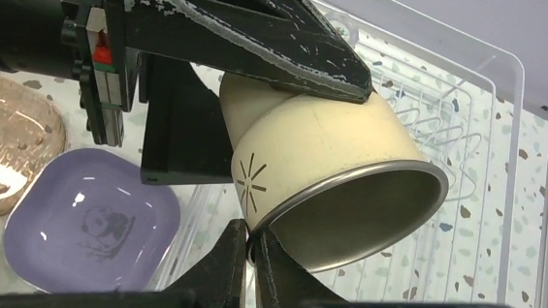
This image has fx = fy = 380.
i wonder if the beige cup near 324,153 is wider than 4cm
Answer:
Yes
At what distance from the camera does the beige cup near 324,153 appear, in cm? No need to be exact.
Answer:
12cm or so.
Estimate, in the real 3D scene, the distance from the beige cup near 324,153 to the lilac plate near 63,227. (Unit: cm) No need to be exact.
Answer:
It's about 35cm.
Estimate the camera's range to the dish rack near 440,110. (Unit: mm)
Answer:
I'd say 543mm.
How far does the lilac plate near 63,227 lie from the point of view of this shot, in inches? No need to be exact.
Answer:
15in from the camera.
